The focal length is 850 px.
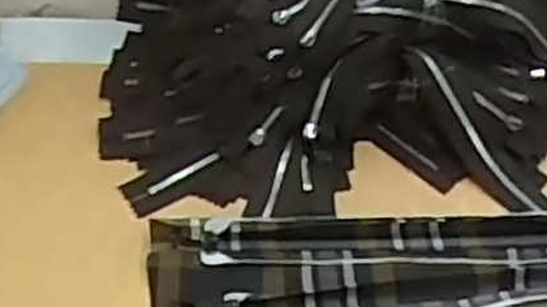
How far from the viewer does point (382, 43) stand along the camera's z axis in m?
0.609

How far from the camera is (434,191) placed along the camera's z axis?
2.022 ft

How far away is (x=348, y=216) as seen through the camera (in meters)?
0.602

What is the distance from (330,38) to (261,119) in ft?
0.244

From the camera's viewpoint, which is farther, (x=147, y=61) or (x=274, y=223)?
(x=147, y=61)

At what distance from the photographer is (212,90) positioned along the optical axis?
602 millimetres

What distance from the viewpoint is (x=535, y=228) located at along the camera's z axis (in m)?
0.589

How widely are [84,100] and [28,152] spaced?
0.061 m

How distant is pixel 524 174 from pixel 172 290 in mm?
271

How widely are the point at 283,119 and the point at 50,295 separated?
20.3 cm

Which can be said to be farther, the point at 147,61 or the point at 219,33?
the point at 147,61

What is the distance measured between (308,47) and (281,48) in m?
0.018

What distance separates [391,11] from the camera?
60.6 cm

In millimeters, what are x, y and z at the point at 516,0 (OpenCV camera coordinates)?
(174, -110, 628)

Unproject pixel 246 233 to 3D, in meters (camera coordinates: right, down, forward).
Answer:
(-0.018, 0.053, 0.567)

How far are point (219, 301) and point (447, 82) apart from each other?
0.757ft

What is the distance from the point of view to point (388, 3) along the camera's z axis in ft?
1.980

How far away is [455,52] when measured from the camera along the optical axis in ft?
2.040

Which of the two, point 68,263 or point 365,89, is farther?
point 365,89

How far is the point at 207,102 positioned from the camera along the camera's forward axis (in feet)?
1.996

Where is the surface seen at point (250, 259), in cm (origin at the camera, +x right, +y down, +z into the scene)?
(-1.5, 7.0, 56.7)
